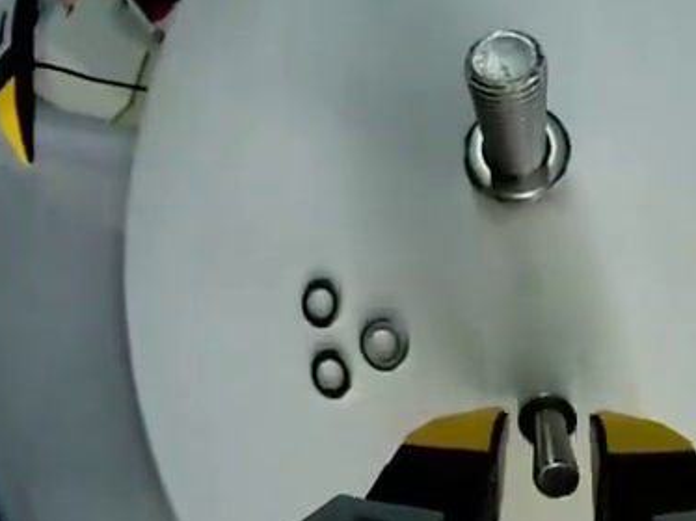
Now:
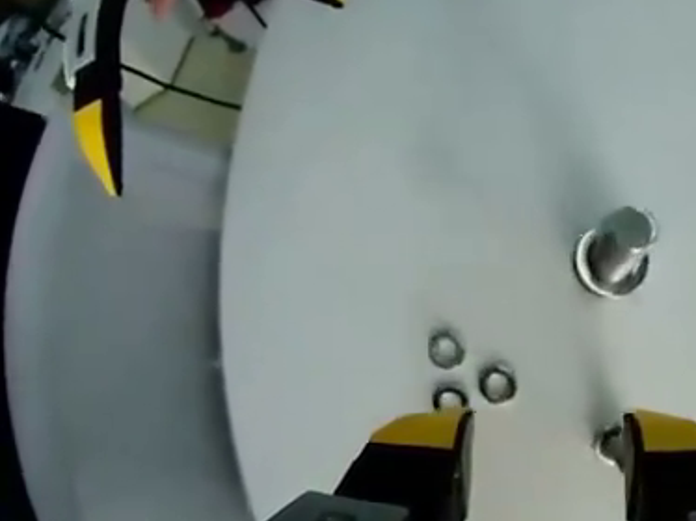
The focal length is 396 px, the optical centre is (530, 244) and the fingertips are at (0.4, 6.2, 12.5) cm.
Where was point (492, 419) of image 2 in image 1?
[383, 390]
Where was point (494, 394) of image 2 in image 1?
[379, 358]
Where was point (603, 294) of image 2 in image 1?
[514, 198]
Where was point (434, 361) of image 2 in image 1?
[310, 320]
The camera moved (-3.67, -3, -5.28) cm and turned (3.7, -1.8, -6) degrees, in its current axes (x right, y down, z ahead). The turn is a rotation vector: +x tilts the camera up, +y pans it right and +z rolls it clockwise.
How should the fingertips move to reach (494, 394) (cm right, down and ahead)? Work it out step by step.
In image 1: (379, 358)
Lens distortion: significant, but it mostly cancels in the depth
Without the rotation = (379, 358) rotated by (-3.7, 1.8, 6) degrees = (378, 369)
Shift in x = 378 − 494 = -116 px
Pixels from centre = 378 − 530 = -152 px
Depth = (focal length × move right − pixels from centre × move ahead) ÷ shift = (396 × (-3.67) − (-152) × (-5.28)) ÷ (-116) = (-1453.32 − 802.56) ÷ (-116) = -2255.88 ÷ (-116) = 19.4 cm
Right of the camera ≈ -1.9 cm
Down from the camera ≈ 7.8 cm
From the fingertips = (right, down, depth) − fingertips = (-1.9, 7.8, 19.4) − (0.4, 6.2, 12.5) = (-2.3, 1.6, 6.9) cm
Between the fingers? no
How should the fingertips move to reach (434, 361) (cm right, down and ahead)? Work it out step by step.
In image 1: (310, 320)
Lens distortion: too large to triangulate
Estimated depth ≈ 19.2 cm
Right of the camera ≈ -4.9 cm
Down from the camera ≈ 6.0 cm
From the fingertips = (right, down, depth) − fingertips = (-4.9, 6.0, 19.2) − (0.4, 6.2, 12.5) = (-5.3, -0.2, 6.7) cm
Between the fingers? no
